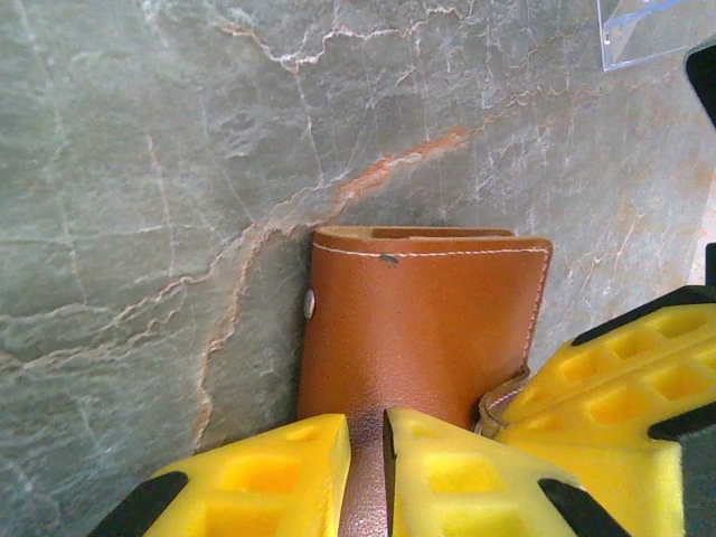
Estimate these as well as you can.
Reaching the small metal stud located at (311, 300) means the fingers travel 1.0 cm to the left, 2.6 cm up and 1.1 cm forward.
